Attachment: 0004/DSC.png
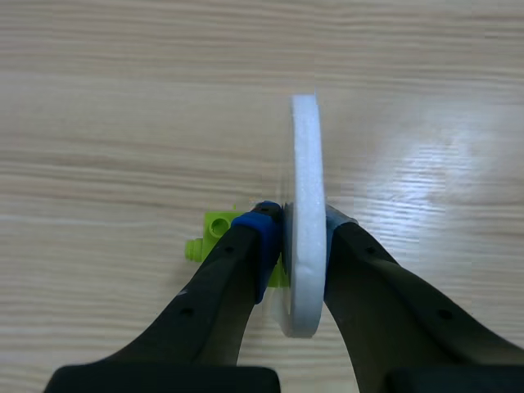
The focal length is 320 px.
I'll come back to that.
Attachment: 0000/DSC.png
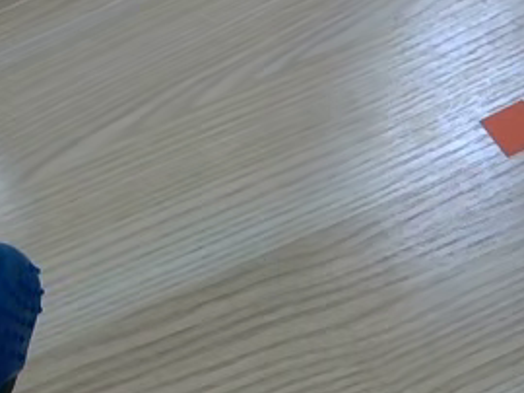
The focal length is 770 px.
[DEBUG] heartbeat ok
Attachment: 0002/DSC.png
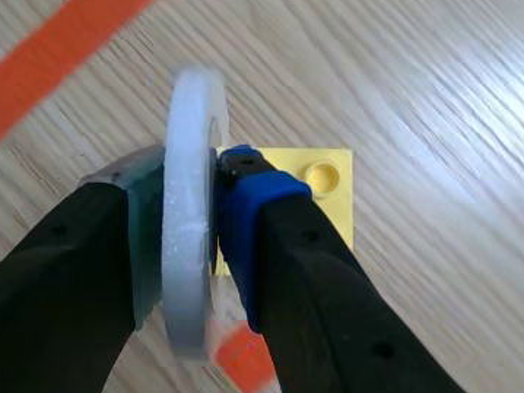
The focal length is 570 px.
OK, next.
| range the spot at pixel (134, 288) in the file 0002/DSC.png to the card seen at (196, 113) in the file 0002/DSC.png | 1.4 inches |
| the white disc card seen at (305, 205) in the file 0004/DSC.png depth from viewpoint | 3.3 inches |
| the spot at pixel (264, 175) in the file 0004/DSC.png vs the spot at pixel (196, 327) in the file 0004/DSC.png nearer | the spot at pixel (196, 327) in the file 0004/DSC.png |
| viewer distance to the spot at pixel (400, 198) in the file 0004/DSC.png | 7.2 inches |
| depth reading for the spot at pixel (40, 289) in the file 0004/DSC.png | 6.9 inches |
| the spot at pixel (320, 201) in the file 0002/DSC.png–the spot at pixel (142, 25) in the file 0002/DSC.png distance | 3.4 inches |
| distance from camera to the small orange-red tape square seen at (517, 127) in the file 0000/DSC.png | 12.1 inches |
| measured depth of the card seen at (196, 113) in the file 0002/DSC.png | 4.1 inches |
